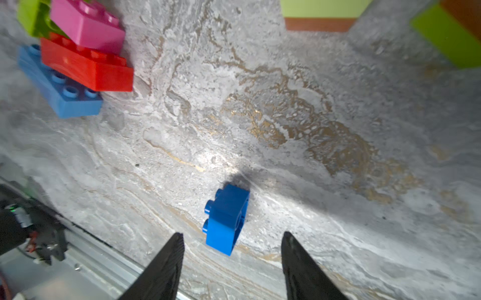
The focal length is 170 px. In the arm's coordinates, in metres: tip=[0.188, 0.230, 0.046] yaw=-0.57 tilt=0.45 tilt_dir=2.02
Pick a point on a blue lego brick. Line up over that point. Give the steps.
Blue lego brick: at (226, 210)
Going straight down, the gripper lands at: (252, 207)
Gap right in the image ~ -0.011 m
Gap up in the image ~ 0.008 m
Image right, in the arm's axes = (cos(yaw), sin(yaw)) = (cos(-0.57), sin(-0.57)) = (0.842, -0.540)
Image up, in the arm's axes = (-sin(yaw), cos(yaw)) = (0.540, 0.842)
Move = gap right * image right + gap up * image up = -0.011 * (0.842, -0.540) + 0.008 * (0.540, 0.842) = (-0.005, 0.013) m
Target = tip + move = (0.188, 0.230) + (-0.005, 0.013) = (0.183, 0.243) m
Length of the move = sqrt((-0.005)**2 + 0.013**2) = 0.014 m
Lined up already (within 0.02 m)? 0.014 < 0.02, so yes
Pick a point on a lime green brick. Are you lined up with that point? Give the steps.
Lime green brick: at (293, 10)
Going straight down, the gripper lands at: (252, 207)
Gap right in the image ~ 0.022 m
Gap up in the image ~ 0.108 m
Image right, in the arm's axes = (cos(yaw), sin(yaw)) = (cos(-0.57), sin(-0.57)) = (0.842, -0.540)
Image up, in the arm's axes = (-sin(yaw), cos(yaw)) = (0.540, 0.842)
Move = gap right * image right + gap up * image up = 0.022 * (0.842, -0.540) + 0.108 * (0.540, 0.842) = (0.077, 0.079) m
Target = tip + move = (0.188, 0.230) + (0.077, 0.079) = (0.265, 0.309) m
Length of the move = sqrt(0.077**2 + 0.079**2) = 0.110 m
Lined up (within 0.02 m)? 0.110 >= 0.02, so no
